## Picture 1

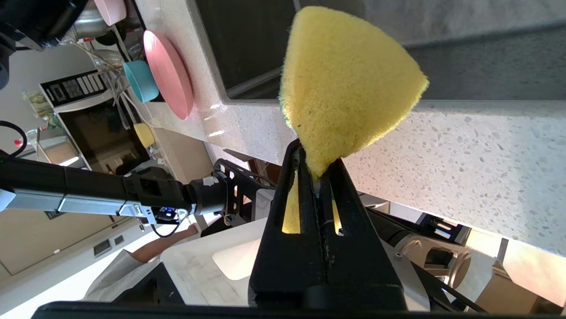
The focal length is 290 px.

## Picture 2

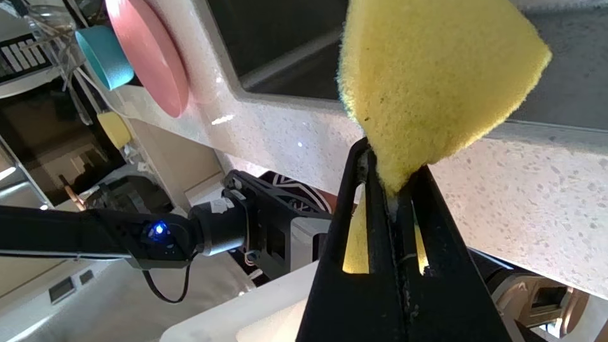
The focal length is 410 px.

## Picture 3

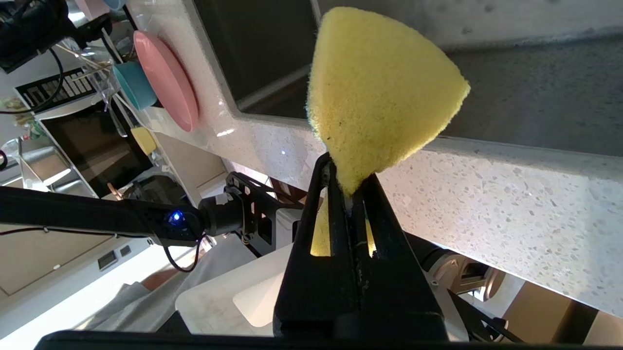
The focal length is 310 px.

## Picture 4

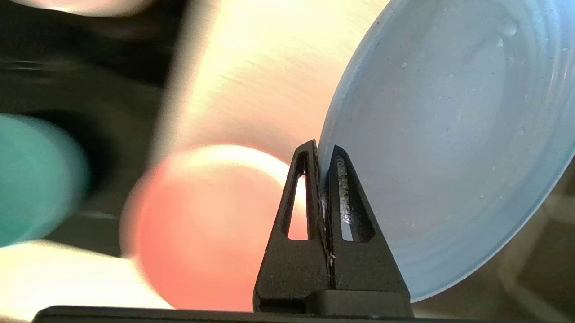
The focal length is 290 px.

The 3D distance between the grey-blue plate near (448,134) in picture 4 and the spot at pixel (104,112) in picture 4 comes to 310 mm.
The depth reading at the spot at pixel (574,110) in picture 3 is 214 mm.
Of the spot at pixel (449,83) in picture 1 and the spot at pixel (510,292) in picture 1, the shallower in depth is the spot at pixel (449,83) in picture 1.
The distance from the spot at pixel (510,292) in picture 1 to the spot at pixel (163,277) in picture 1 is 1367 mm.
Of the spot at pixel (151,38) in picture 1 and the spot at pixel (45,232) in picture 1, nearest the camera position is the spot at pixel (151,38) in picture 1.
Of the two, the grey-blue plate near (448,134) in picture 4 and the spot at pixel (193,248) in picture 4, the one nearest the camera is the grey-blue plate near (448,134) in picture 4.
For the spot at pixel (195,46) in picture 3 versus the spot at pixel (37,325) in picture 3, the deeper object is the spot at pixel (37,325) in picture 3.
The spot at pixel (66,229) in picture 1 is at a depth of 3785 mm.
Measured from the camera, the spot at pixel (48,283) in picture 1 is 3361 mm away.
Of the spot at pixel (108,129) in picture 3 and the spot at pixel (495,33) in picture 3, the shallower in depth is the spot at pixel (495,33) in picture 3.
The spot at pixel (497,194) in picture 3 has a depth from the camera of 214 mm.
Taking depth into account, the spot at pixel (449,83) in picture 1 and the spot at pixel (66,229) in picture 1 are 4771 mm apart.
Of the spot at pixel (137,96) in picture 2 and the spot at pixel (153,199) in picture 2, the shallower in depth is the spot at pixel (137,96) in picture 2.
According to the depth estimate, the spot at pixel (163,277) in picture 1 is 340 mm from the camera.
